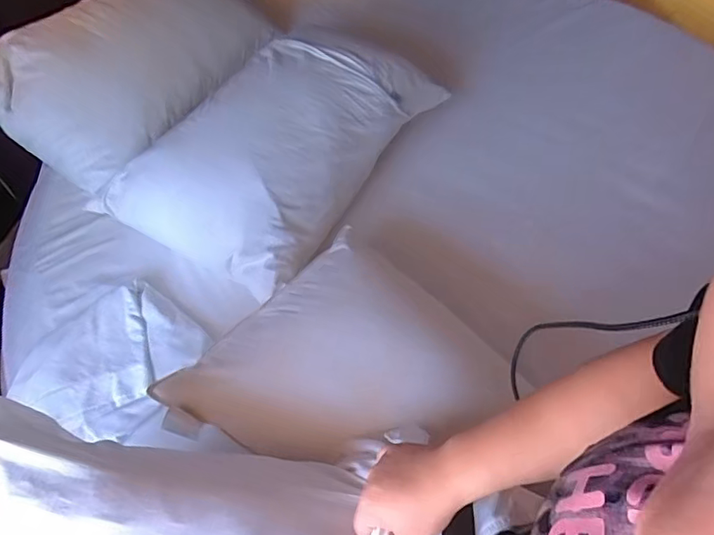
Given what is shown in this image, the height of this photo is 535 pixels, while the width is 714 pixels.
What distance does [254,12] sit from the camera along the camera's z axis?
130.7 centimetres

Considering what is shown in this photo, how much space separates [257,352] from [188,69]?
29.40 inches

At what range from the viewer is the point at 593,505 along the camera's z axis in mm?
222

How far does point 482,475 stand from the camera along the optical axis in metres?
0.42

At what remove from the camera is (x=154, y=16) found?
106.7 centimetres

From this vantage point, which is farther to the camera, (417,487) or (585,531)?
(417,487)

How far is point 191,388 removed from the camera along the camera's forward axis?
0.69 metres

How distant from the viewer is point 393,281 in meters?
0.84

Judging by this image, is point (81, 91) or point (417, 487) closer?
point (417, 487)

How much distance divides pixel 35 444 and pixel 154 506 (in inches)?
5.98

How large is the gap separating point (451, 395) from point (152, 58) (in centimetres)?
93.9

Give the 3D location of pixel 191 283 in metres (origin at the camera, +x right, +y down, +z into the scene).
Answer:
(-0.325, 0.031, 0.960)

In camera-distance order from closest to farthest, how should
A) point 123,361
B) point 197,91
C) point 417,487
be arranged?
point 417,487
point 123,361
point 197,91

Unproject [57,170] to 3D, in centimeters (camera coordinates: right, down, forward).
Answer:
(-63.6, -20.7, 103.4)

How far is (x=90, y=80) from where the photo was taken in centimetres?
100.6

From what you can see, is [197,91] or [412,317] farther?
[197,91]

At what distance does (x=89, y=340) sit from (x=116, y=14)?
682 millimetres

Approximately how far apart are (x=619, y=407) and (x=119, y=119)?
104.9cm

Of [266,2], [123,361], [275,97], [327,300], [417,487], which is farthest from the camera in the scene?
[266,2]

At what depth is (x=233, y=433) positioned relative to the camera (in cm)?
69.7

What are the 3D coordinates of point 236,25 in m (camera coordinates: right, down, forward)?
(-0.300, -0.602, 1.209)

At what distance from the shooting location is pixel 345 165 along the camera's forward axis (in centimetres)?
96.6

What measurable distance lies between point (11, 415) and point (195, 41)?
0.90 m
